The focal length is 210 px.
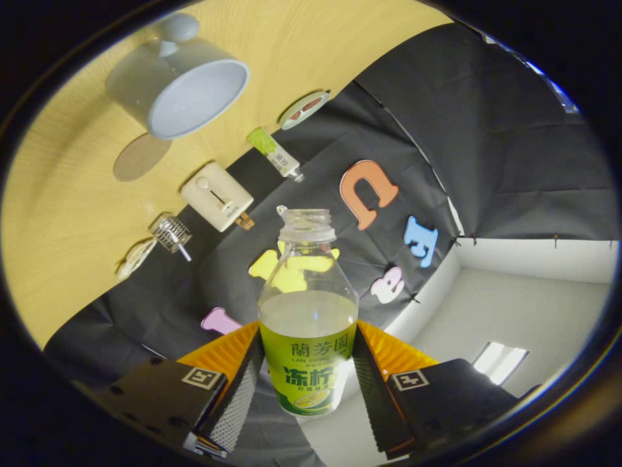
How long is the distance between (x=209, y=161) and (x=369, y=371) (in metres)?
0.551

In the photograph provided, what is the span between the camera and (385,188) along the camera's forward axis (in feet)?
2.992

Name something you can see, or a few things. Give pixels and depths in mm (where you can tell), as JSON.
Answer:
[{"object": "cup", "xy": [180, 84]}, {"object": "bottle", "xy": [308, 311], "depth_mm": 98}]

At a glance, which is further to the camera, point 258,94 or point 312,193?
point 312,193

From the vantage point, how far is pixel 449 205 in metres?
1.133

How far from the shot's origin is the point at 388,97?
73.4 cm

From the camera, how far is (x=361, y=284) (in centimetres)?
97.4

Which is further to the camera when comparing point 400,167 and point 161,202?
point 400,167

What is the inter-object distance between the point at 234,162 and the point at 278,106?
29.5cm

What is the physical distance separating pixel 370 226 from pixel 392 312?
26.26 inches

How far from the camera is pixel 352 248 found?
91.7 cm

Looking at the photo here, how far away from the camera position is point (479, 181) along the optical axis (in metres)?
0.716

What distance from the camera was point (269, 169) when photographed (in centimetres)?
71.0

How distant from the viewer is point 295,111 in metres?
0.486

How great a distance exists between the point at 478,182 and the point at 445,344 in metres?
1.179

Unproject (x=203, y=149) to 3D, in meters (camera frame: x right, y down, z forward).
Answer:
(-0.236, -0.212, 0.377)

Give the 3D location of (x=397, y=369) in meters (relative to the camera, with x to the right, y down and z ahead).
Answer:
(0.041, 0.073, 0.071)

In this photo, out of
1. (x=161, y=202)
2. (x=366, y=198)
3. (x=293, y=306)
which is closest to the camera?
(x=293, y=306)
